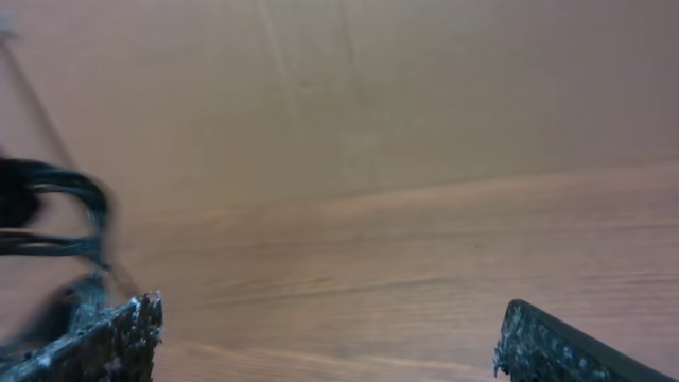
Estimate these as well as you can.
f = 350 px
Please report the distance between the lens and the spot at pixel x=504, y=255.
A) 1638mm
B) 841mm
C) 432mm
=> C) 432mm
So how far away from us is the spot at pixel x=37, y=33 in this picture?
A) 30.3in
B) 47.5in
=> A) 30.3in
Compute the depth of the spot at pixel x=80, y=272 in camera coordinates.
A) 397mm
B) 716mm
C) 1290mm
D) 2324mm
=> B) 716mm
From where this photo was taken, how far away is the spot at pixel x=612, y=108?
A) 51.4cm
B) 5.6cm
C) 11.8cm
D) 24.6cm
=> A) 51.4cm
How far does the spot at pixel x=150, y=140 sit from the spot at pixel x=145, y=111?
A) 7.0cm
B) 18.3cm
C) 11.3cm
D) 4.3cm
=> A) 7.0cm
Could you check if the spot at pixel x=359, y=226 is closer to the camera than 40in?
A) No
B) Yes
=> B) Yes
